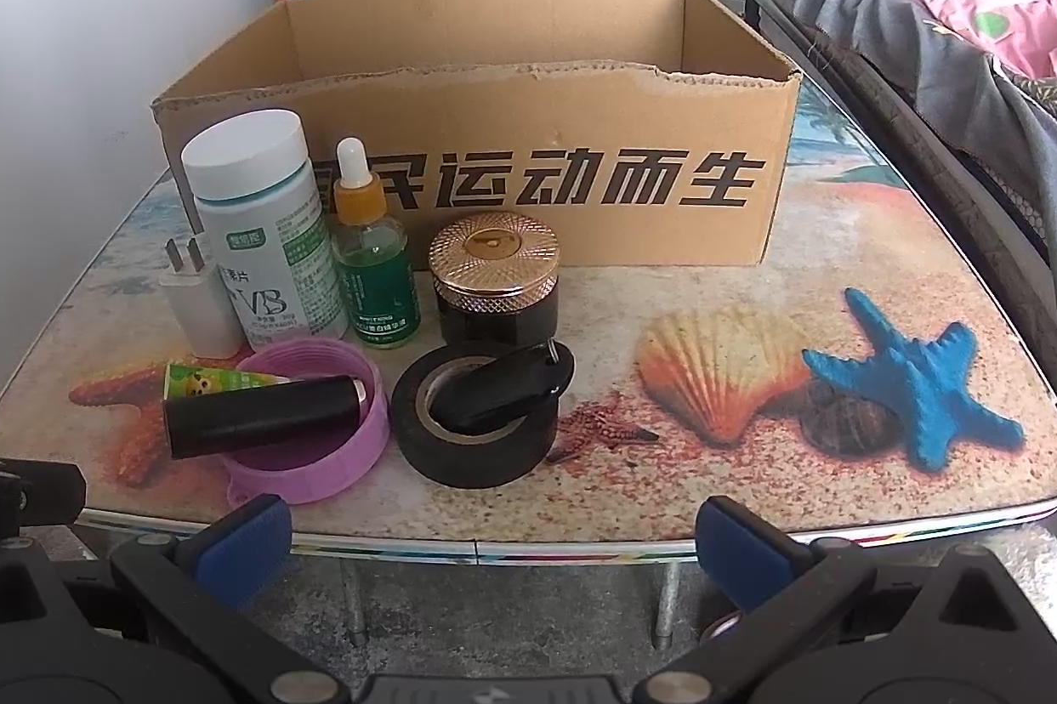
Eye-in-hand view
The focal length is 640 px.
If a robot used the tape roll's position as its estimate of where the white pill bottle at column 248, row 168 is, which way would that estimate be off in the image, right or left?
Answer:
Right
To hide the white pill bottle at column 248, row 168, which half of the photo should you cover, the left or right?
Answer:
Left
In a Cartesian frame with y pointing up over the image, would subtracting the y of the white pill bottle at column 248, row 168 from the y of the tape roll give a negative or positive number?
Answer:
Negative
